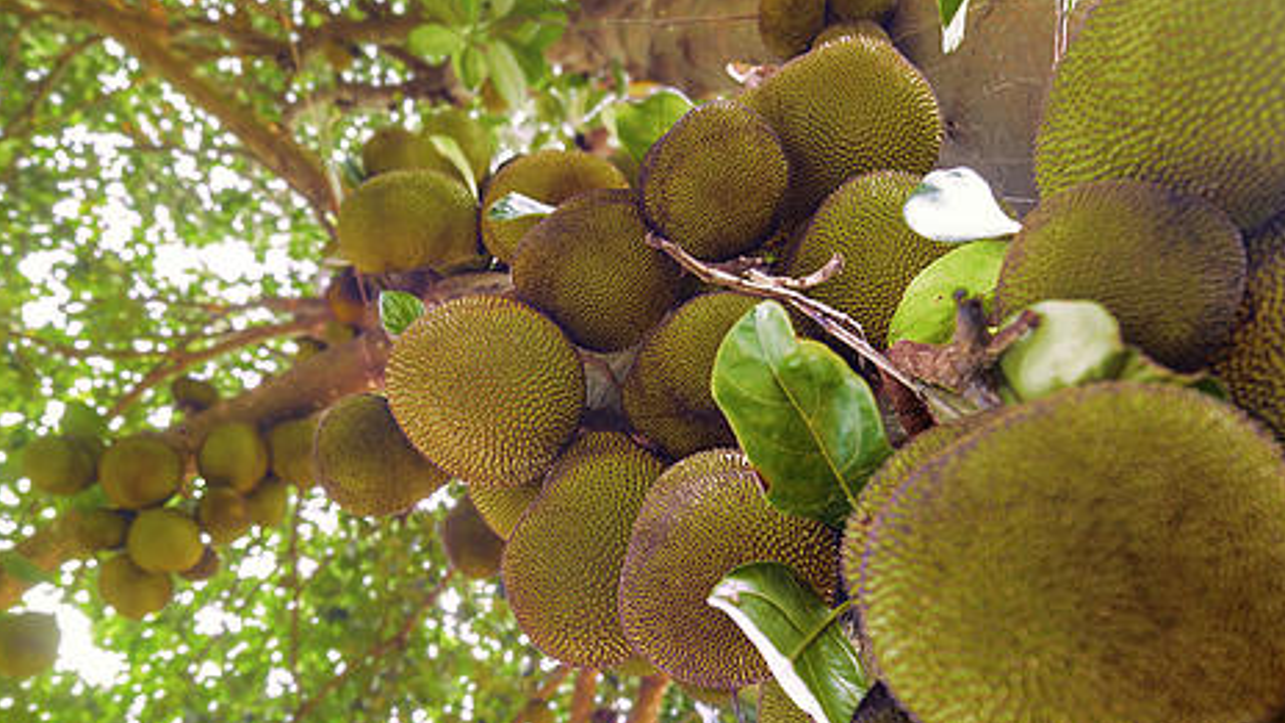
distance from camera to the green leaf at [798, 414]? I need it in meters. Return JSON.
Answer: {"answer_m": 0.761}
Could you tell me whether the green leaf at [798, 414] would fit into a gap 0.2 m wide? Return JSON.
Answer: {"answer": true}
